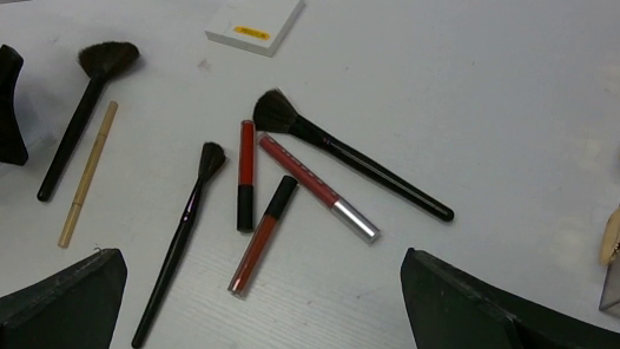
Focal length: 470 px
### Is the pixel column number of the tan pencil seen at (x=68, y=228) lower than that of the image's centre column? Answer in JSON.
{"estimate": "yes"}

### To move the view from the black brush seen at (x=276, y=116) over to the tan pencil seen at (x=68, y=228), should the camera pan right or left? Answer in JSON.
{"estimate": "left"}

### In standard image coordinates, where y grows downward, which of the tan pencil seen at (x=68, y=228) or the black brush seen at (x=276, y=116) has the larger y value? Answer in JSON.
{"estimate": "the tan pencil"}

